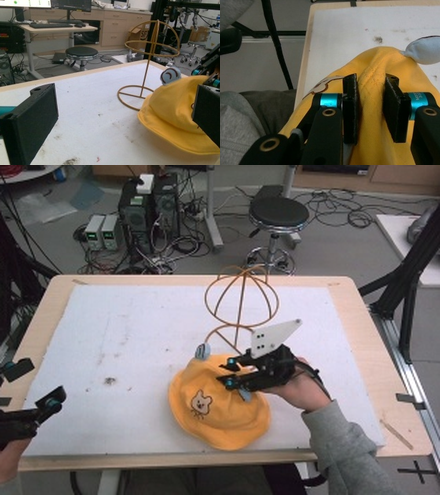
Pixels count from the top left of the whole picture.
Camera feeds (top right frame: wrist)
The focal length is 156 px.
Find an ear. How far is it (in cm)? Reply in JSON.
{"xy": [428, 49], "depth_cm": 8.7}
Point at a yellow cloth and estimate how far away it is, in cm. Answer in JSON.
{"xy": [373, 86], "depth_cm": 9.0}
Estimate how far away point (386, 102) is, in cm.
8.7
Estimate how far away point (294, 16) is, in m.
1.669
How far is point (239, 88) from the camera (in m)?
1.061
